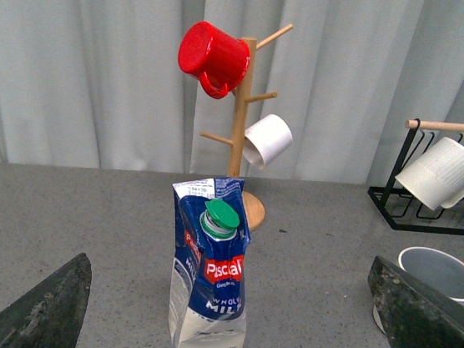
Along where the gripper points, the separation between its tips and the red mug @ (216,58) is 36.4 centimeters.
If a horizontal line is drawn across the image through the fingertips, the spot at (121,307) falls below it.
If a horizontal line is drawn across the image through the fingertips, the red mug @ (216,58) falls above it.
